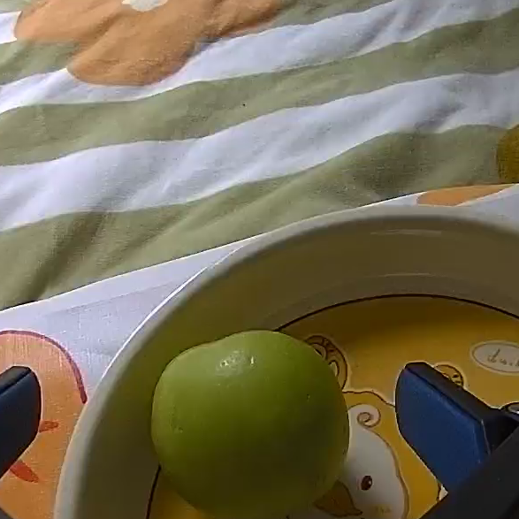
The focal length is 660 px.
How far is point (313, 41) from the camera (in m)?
0.635
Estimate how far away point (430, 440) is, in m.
0.127
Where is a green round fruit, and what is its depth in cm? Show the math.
Position in the image: (251, 408)
Edges: (159, 458), (342, 397)
Span in the image = √((342 − 159)² + (458 − 397)²) = 193 px
Actual span ≈ 5.0 cm
Distance = focal length × actual span ÷ span in the image = 660 × 5.0 ÷ 193 = 17.1 cm
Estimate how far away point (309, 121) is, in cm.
55.6
